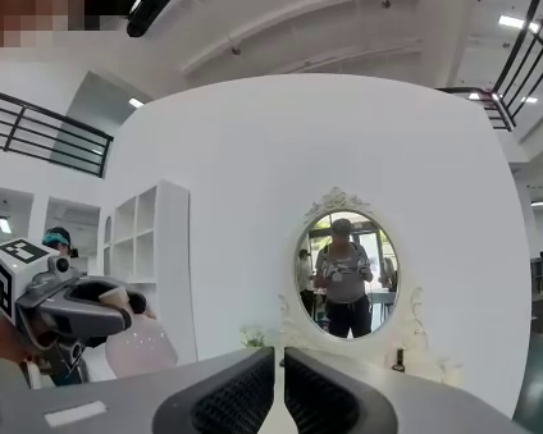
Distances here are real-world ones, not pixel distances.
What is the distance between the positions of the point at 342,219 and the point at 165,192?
1124mm

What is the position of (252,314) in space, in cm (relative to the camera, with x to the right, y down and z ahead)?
(-10.4, 51.9, 95.2)

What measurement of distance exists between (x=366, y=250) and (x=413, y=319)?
1.196ft

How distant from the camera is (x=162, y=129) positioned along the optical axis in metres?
1.843

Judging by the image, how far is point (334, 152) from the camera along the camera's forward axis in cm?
95.3

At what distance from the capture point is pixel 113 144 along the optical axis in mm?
2604

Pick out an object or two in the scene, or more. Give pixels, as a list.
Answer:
- oval mirror [345,272]

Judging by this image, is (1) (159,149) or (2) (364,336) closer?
(2) (364,336)

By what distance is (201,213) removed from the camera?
128.8 cm

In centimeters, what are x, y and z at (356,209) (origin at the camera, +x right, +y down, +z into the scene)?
(38.0, -4.1, 82.6)

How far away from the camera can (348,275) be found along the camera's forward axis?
2.676ft

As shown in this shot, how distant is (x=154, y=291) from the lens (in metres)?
1.059

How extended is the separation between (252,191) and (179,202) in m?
0.588

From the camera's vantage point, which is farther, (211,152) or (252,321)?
(211,152)

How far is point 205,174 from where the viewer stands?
1351mm

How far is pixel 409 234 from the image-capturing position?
71.5 cm

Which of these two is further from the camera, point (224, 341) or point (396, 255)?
point (224, 341)

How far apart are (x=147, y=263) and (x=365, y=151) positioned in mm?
1459
